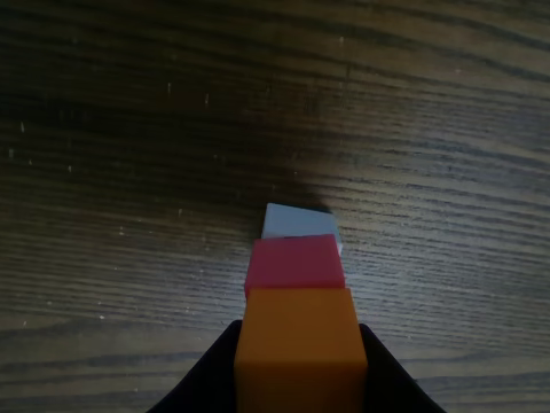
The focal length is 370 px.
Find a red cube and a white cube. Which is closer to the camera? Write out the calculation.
Red cube: at (293, 264), depth ~ 10.3 cm
White cube: at (300, 221), depth ~ 13.6 cm
Compare the depths: 10.3 < 13.6
Closer: red cube
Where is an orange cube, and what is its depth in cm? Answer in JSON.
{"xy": [300, 356], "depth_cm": 7.2}
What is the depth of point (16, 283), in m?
0.15
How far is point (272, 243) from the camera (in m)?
0.12
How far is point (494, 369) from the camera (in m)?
0.17
